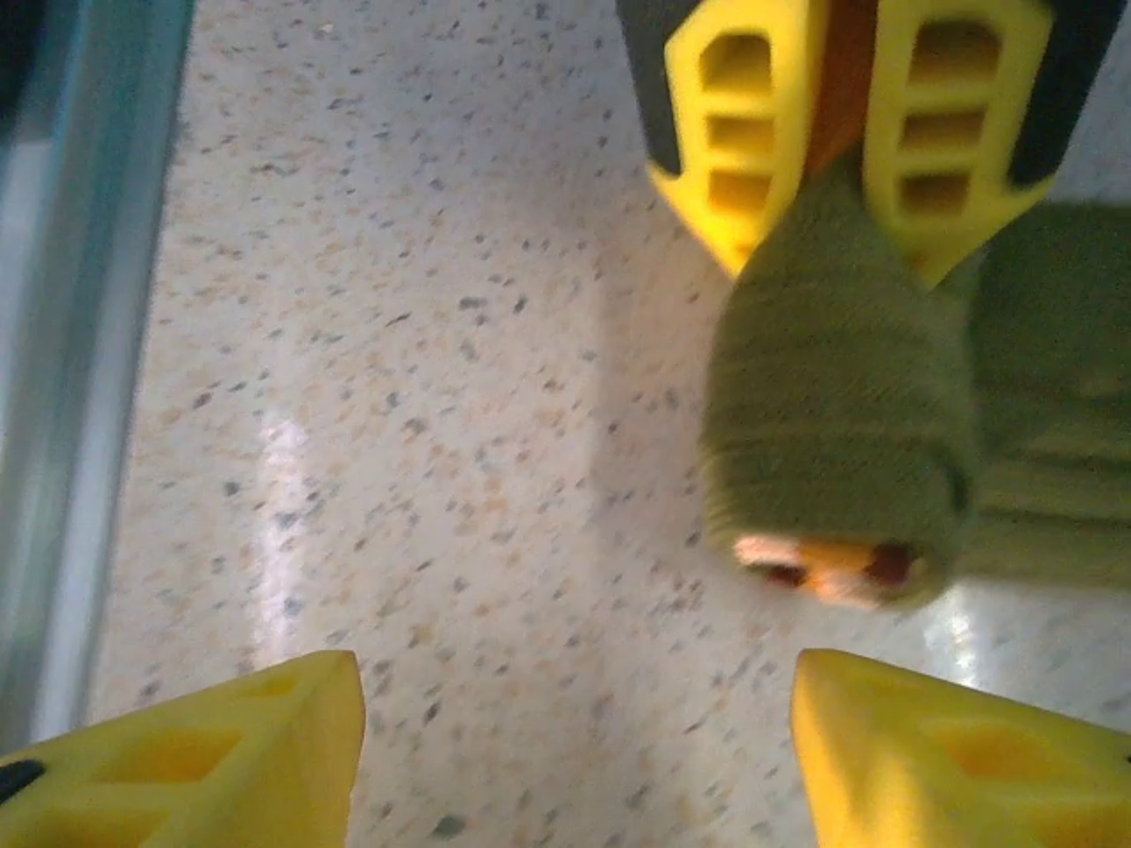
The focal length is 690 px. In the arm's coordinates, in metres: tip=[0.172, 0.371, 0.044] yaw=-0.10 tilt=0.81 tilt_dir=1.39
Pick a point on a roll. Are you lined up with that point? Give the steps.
Roll: at (840, 408)
Spot straight below the gripper: (561, 686)
Error right in the image ≈ 0.034 m
Error up in the image ≈ 0.035 m
Image right, in the arm's axes = (cos(yaw), sin(yaw)) = (cos(-0.10), sin(-0.10)) = (0.995, -0.100)
Image up, in the arm's axes = (-sin(yaw), cos(yaw)) = (0.100, 0.995)
Move = error right × image right + error up × image up = 0.034 × (0.995, -0.100) + 0.035 × (0.100, 0.995) = (0.037, 0.031) m
Goal = tip + move = (0.172, 0.371) + (0.037, 0.031) = (0.209, 0.402) m
Length of the move = √(0.037² + 0.031²) = 0.048 m
Lined up (within 0.02 m)? 0.048 ≥ 0.02, so no
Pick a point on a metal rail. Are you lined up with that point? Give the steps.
Metal rail: at (71, 354)
Spot straight below the gripper: (561, 686)
Error right in the image ≈ -0.102 m
Error up in the image ≈ 0.065 m
Image right, in the arm's axes = (cos(yaw), sin(yaw)) = (cos(-0.10), sin(-0.10)) = (0.995, -0.100)
Image up, in the arm's axes = (-sin(yaw), cos(yaw)) = (0.100, 0.995)
Move = error right × image right + error up × image up = -0.102 × (0.995, -0.100) + 0.065 × (0.100, 0.995) = (-0.095, 0.075) m
Goal = tip + move = (0.172, 0.371) + (-0.095, 0.075) = (0.077, 0.446) m
Length of the move = √((-0.095)² + 0.075²) = 0.121 m
Lined up (within 0.02 m)? 0.121 ≥ 0.02, so no
